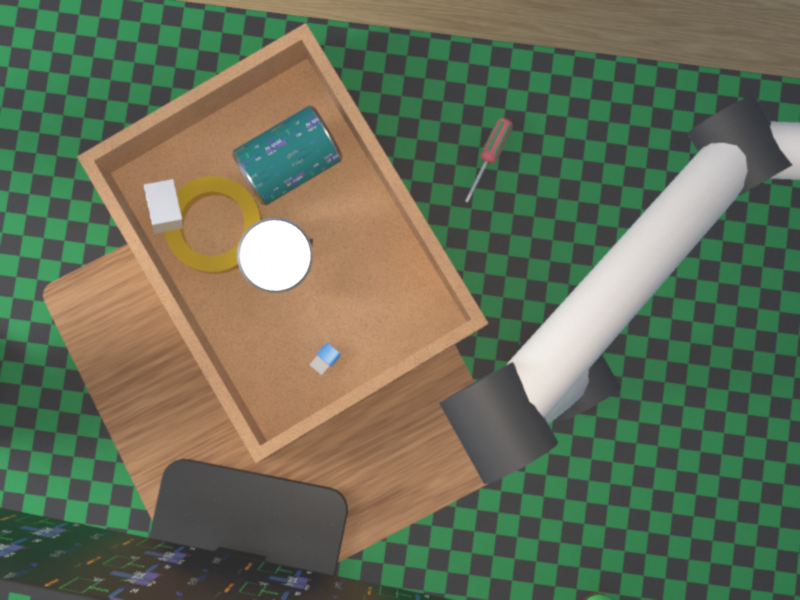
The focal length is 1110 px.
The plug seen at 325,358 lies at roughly 1.29 m from the camera.
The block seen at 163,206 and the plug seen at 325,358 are 0.25 m apart.
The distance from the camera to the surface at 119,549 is 1.09 m.
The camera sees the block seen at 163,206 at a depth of 1.25 m.
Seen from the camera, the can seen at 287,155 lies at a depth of 1.25 m.
